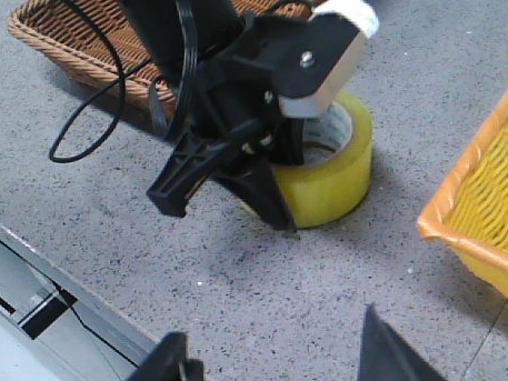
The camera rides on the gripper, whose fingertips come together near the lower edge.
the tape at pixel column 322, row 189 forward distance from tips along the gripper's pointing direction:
26.3 cm
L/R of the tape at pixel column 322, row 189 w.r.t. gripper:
right
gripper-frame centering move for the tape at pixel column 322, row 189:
3.4 cm to the right, 4.3 cm down
